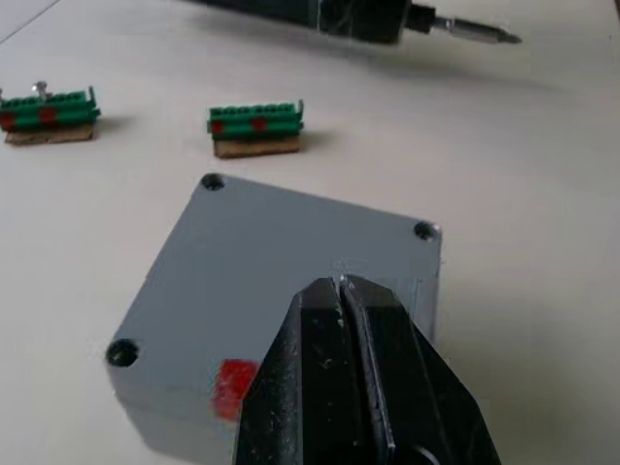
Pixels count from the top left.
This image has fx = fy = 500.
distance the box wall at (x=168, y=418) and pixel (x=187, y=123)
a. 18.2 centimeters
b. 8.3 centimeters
a
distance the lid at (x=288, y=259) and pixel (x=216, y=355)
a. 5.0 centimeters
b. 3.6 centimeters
b
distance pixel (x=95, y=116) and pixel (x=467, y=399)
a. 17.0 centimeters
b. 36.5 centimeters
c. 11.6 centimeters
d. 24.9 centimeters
d
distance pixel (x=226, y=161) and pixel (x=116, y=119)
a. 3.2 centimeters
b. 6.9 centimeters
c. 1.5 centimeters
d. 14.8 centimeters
b
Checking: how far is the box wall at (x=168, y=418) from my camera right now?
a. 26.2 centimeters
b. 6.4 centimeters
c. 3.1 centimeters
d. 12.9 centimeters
d
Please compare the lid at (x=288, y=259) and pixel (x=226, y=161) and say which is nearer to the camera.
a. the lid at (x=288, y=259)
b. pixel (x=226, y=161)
a
